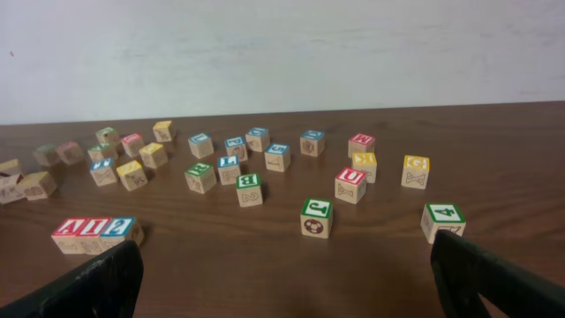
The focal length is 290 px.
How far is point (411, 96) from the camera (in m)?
0.58
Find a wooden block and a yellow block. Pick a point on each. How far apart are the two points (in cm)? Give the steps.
Wooden block: pixel (350, 177), depth ≈ 35.4 cm
Yellow block: pixel (415, 162), depth ≈ 36.9 cm
Gap across the image ≈ 9.0 cm
Depth gap = 36.9 - 35.4 = 1.5 cm
Distance = √(gap across the image² + depth gap²) = √(9.0² + 1.5²) = 9.1 cm
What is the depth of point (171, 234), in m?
0.34
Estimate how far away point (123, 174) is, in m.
0.41
